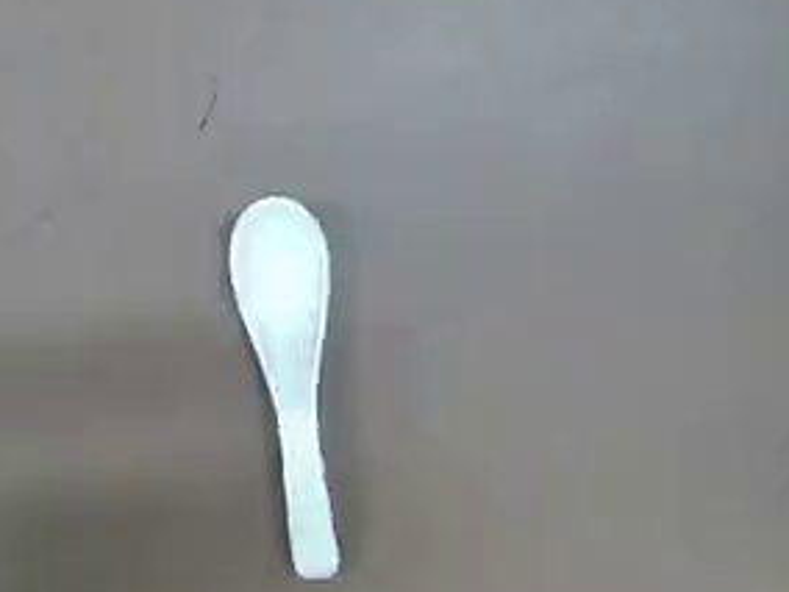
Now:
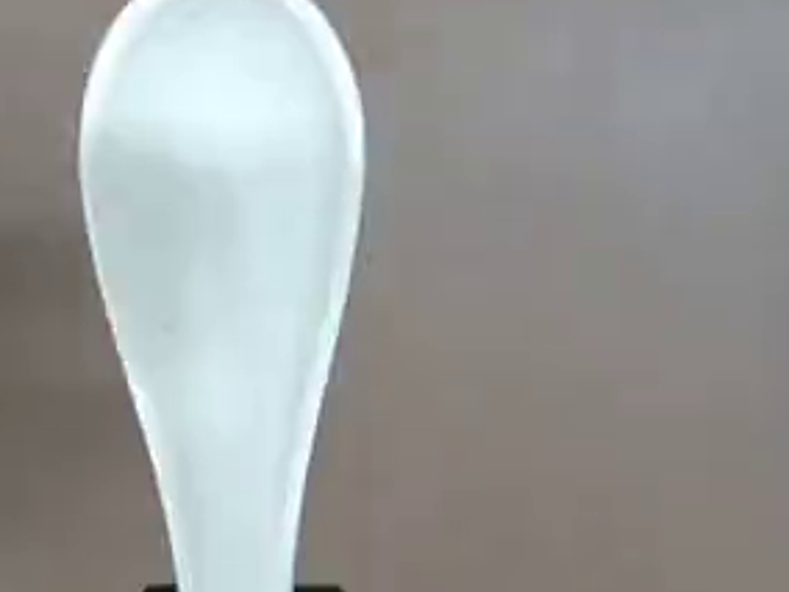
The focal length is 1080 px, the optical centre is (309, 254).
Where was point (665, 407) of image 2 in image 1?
[111, 320]
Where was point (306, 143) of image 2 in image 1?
moved
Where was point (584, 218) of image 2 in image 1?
out of view
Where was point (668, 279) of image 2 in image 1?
[90, 163]
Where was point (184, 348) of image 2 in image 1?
moved
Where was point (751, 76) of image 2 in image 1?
out of view
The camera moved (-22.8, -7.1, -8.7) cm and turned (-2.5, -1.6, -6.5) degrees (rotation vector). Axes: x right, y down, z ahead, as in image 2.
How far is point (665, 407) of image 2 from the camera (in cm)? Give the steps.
Match in image 1: (111, 320)
Lens distortion: small
Corrected for the turn = (111, 320) rotated by (2.5, 1.6, 6.5) degrees = (139, 252)
Shift in x = 139 - 665 = -526 px
Pixels from centre = 139 - 309 = -170 px
Depth = (focal length * move right - pixels from centre * move ahead) / shift = (1080 * (-22.8) - (-170) * (-8.7)) / (-526) = (-24624 - 1479) / (-526) = -26103 / (-526) = 49.6 cm
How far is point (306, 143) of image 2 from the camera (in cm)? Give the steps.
Match in image 1: it moved, so can't triangulate
Estimated depth: about 14.1 cm
